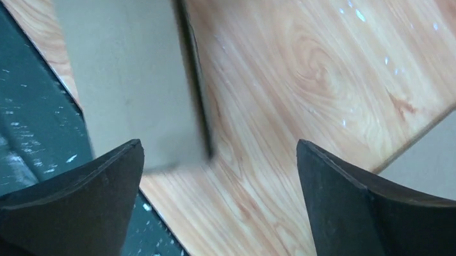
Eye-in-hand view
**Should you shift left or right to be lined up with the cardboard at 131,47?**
Left.

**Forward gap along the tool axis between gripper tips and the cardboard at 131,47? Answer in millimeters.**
64 millimeters.

